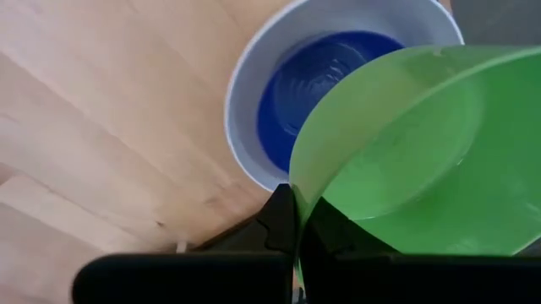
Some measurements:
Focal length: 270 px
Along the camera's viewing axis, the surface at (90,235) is 31 cm out.
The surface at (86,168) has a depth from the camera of 26 cm.
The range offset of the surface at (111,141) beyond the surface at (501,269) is 21 cm.
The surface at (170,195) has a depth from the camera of 29 cm.
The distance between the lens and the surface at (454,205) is 14 cm.
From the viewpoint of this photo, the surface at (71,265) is 34 cm away.
